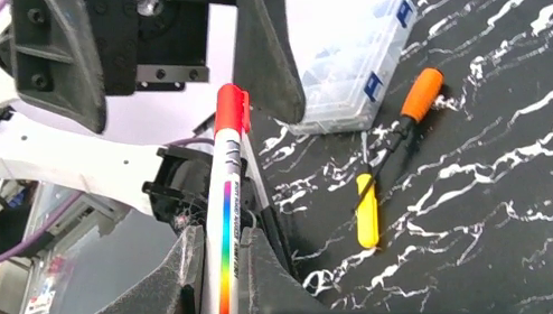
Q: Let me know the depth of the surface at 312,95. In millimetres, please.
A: About 618mm.
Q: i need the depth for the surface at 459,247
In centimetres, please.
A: About 41.6cm.
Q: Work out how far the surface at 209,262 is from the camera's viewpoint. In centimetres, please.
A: About 11.6cm.
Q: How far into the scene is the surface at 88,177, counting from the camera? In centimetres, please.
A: About 51.3cm.
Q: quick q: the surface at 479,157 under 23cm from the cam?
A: No.
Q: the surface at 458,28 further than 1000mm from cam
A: No.
